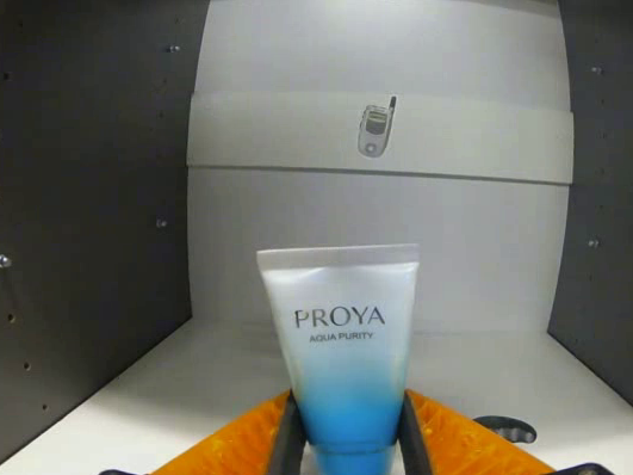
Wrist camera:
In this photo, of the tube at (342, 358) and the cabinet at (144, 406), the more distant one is the cabinet.
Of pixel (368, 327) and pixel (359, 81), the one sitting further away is pixel (359, 81).
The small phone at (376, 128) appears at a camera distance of 29.2 cm.
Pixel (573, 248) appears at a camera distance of 27.1 cm.
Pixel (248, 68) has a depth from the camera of 29.7 cm.
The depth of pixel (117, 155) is 21.8 cm.
